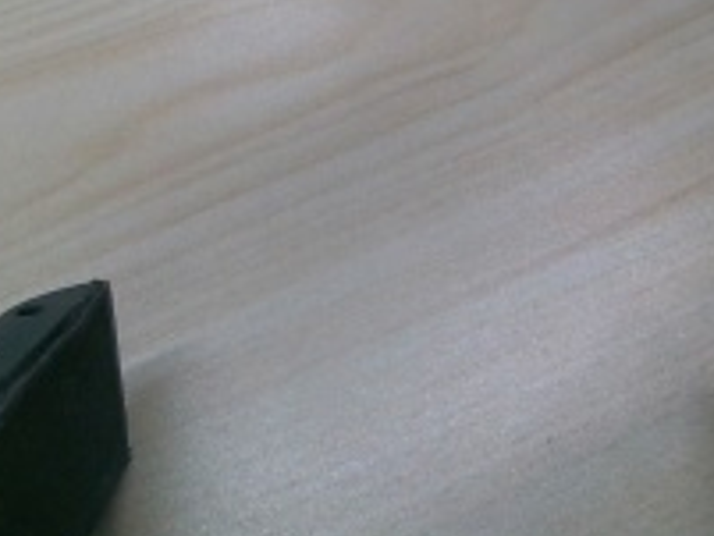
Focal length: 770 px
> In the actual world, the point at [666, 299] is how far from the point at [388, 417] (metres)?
The distance is about 0.046 m.
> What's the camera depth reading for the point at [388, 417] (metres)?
Its depth is about 0.108 m.
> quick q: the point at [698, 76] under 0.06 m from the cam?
No.
